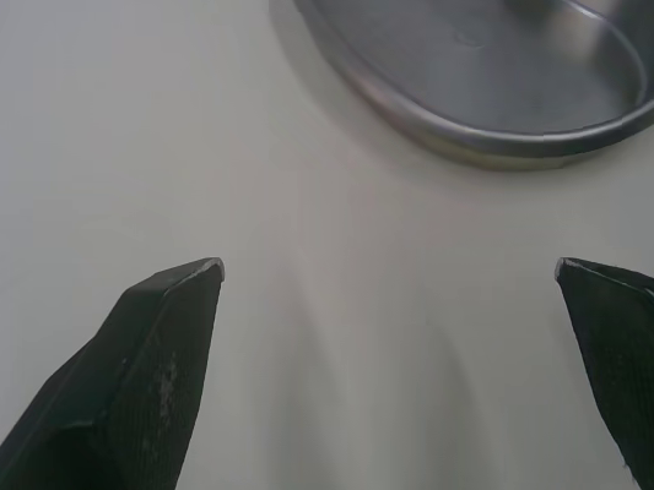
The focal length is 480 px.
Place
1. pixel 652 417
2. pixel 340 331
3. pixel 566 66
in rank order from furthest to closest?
pixel 566 66 > pixel 340 331 > pixel 652 417

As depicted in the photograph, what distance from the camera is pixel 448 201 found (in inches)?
6.01

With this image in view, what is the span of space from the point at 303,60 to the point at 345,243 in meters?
0.08

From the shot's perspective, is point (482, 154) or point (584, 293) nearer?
point (584, 293)

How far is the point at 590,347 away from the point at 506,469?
5.2 cm

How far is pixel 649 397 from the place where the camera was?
6.9cm

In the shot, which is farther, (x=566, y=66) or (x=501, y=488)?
(x=566, y=66)

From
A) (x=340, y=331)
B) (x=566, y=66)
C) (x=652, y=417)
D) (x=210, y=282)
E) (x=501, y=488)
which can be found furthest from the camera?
(x=566, y=66)

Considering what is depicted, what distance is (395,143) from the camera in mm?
164

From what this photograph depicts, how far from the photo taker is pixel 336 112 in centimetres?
17.3

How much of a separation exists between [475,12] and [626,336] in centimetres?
15.6

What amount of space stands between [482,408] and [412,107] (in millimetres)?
92

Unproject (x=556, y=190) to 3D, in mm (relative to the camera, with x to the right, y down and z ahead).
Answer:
(74, -18, 151)

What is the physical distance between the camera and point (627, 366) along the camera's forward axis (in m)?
0.07

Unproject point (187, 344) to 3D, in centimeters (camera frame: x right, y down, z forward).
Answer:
(-2.3, 1.6, 8.0)

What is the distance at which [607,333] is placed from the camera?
0.08 m

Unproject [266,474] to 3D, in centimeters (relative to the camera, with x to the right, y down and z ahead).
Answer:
(-1.5, 5.9, 12.6)

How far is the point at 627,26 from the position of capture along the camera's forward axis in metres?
0.17

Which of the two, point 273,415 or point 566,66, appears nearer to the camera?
point 273,415

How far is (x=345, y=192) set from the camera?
0.16m

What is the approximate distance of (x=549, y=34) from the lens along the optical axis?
0.576ft

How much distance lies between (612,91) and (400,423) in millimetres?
135

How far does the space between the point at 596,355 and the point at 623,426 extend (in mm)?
12
